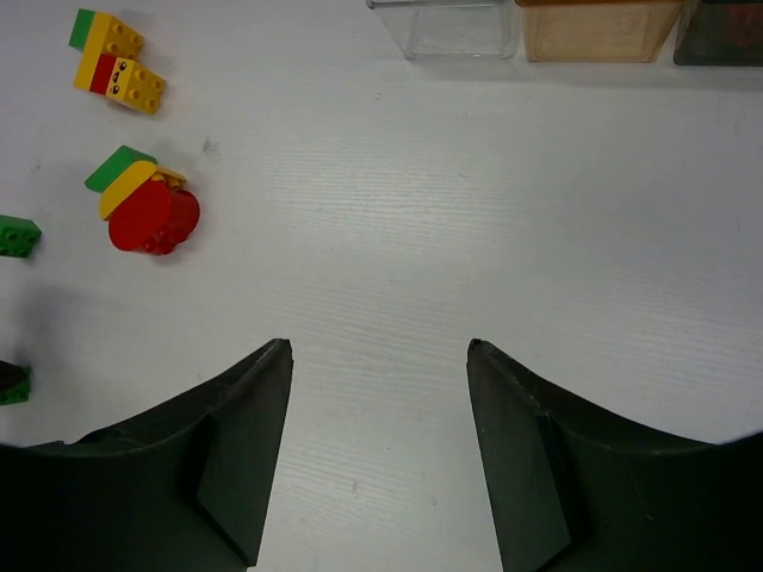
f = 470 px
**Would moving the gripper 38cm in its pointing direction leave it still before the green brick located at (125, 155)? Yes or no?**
no

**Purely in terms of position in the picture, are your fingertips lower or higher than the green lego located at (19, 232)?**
The fingertips are lower in the picture.

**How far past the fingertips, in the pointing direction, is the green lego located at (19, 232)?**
I'd say 21.4cm.

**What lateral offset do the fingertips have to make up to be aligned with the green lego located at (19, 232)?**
Looks like 31.3cm to the left.

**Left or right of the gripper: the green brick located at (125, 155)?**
I'd say left.

